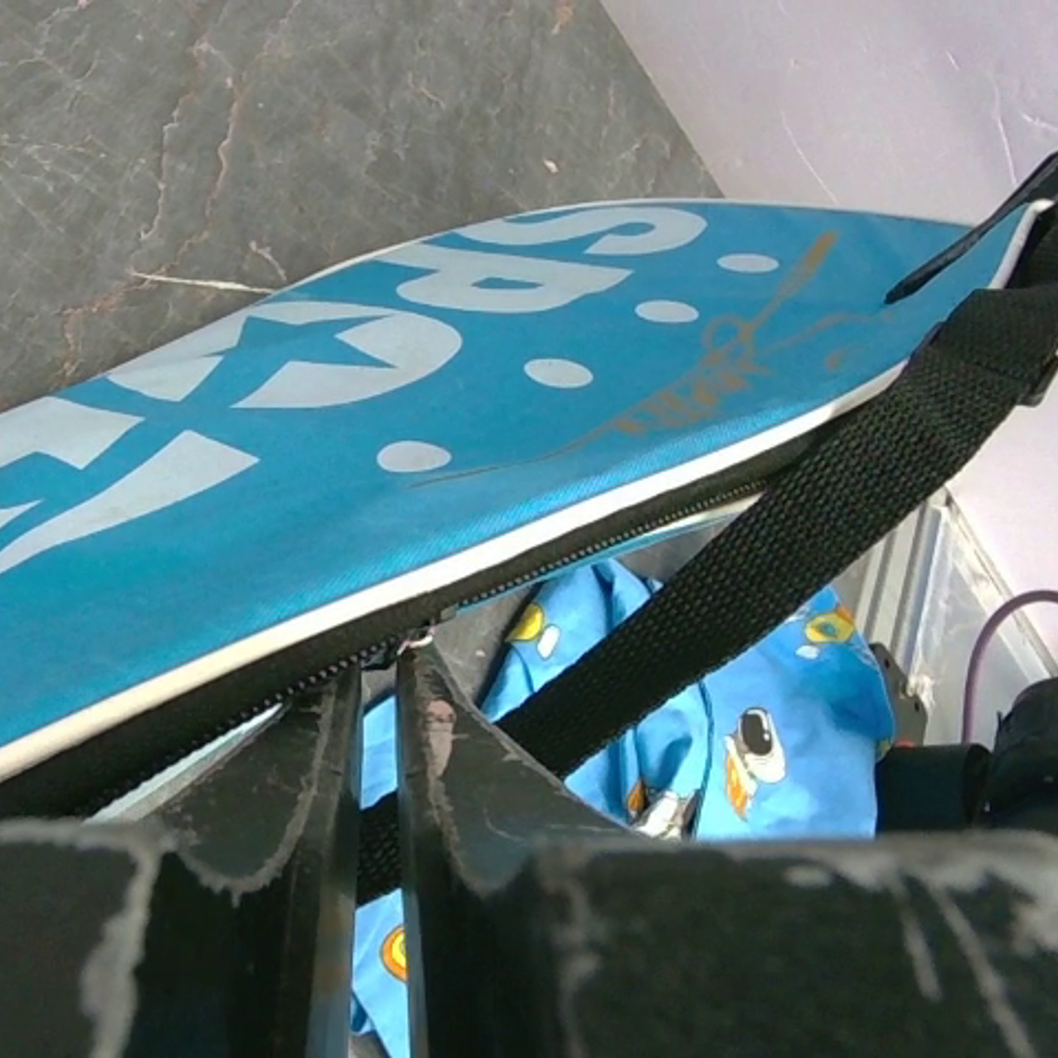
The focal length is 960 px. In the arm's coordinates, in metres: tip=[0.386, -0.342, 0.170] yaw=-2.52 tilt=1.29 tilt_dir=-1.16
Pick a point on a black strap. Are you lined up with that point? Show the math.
Black strap: pixel (891, 457)
Spot straight below the gripper: (57, 751)
Error right in the image ≈ 0.064 m
Error up in the image ≈ 0.029 m
Image right, in the arm's axes = (cos(yaw), sin(yaw)) = (cos(-2.52), sin(-2.52)) = (-0.813, -0.582)
Image up, in the arm's axes = (-sin(yaw), cos(yaw)) = (0.582, -0.813)
Move = error right · image right + error up · image up = 0.064 · (-0.813, -0.582) + 0.029 · (0.582, -0.813) = (-0.035, -0.061) m
Target = tip + move = (0.386, -0.342) + (-0.035, -0.061) = (0.351, -0.403) m
Distance to move = √((-0.035)² + (-0.061)²) = 0.070 m
Lined up (within 0.02 m)? 0.070 ≥ 0.02, so no
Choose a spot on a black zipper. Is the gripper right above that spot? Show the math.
Black zipper: pixel (104, 765)
Spot straight below the gripper: (57, 751)
Error right in the image ≈ -0.045 m, after correcting for the viewing angle (in raw pixels, the point is right of the landing spot)
Error up in the image ≈ -0.021 m
Image right, in the arm's axes = (cos(yaw), sin(yaw)) = (cos(-2.52), sin(-2.52)) = (-0.813, -0.582)
Image up, in the arm's axes = (-sin(yaw), cos(yaw)) = (0.582, -0.813)
Move = error right · image right + error up · image up = -0.045 · (-0.813, -0.582) + (-0.021) · (0.582, -0.813) = (0.024, 0.043) m
Target = tip + move = (0.386, -0.342) + (0.024, 0.043) = (0.410, -0.299) m
Distance to move = √(0.024² + 0.043²) = 0.049 m
Lined up (within 0.02 m)? 0.049 ≥ 0.02, so no
